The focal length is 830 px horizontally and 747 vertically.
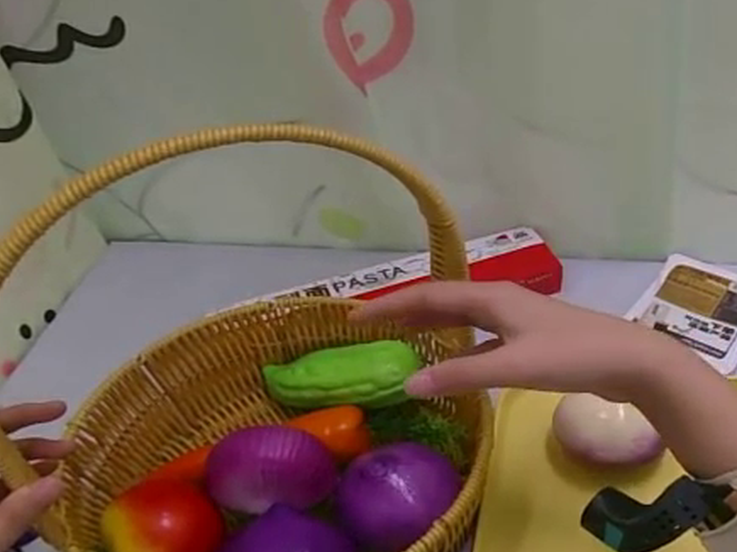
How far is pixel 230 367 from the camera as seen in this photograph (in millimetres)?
622

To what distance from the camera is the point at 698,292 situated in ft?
2.11

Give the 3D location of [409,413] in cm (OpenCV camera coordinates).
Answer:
(2.8, 10.4, 56.4)

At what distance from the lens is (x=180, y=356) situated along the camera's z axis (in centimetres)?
59.7

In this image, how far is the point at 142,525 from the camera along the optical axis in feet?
1.56

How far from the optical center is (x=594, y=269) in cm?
69.1

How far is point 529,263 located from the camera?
667mm

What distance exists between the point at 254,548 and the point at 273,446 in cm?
6.8

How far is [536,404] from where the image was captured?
0.57 meters

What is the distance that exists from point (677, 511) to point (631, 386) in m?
0.07

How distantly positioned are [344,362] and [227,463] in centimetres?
11.0

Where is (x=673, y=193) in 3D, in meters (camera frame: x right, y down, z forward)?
(0.244, -0.076, 0.639)

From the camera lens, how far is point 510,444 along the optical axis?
0.55 metres

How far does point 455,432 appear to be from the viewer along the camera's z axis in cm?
55.3

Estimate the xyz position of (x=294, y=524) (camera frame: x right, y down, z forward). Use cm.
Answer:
(-3.9, 15.0, 46.0)
